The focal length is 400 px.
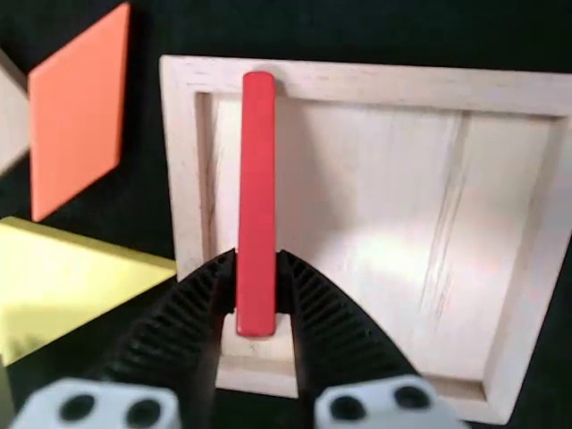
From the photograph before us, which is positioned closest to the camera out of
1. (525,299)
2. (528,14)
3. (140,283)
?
(528,14)

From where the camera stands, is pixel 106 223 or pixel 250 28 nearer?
pixel 250 28

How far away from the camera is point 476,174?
13.4 centimetres

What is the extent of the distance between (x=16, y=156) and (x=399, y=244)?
5.78 inches

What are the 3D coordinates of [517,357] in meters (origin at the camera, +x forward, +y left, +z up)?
(0.150, -0.087, -0.055)

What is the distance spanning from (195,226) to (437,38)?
0.10 m

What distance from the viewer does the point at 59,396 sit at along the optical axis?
74 millimetres

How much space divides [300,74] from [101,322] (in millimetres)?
134

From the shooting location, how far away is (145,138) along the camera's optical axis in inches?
5.83

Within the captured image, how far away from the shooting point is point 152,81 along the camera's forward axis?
0.461 feet

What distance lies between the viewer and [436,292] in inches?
5.93

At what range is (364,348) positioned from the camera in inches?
3.60

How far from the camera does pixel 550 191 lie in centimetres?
12.7

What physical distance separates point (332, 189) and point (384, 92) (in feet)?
0.12

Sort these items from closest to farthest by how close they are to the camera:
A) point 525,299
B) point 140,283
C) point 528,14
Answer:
1. point 528,14
2. point 525,299
3. point 140,283

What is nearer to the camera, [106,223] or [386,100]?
[386,100]

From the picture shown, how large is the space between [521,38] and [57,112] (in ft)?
0.50

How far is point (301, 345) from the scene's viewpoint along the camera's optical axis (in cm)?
9.2

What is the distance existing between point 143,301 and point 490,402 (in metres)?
0.14

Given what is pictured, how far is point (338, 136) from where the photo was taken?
0.14 metres

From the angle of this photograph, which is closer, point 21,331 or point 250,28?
point 250,28

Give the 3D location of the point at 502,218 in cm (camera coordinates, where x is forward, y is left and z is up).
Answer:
(13.8, -7.5, -0.3)

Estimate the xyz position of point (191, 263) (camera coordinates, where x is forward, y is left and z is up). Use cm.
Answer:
(15.7, 3.5, -2.1)
